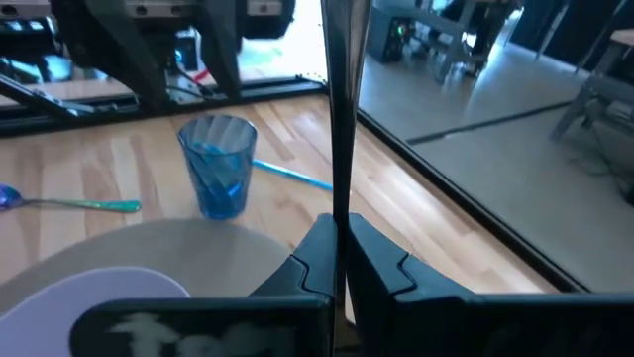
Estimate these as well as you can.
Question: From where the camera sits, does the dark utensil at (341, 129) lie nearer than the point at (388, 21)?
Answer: Yes

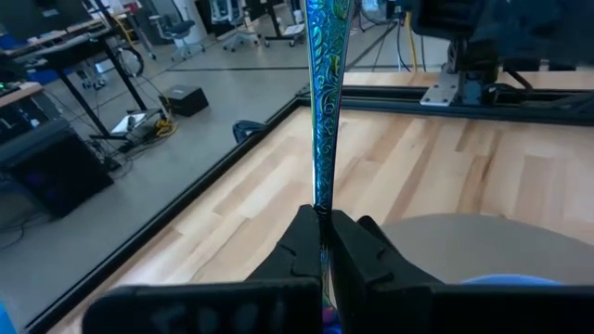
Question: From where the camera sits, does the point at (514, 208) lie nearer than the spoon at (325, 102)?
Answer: No

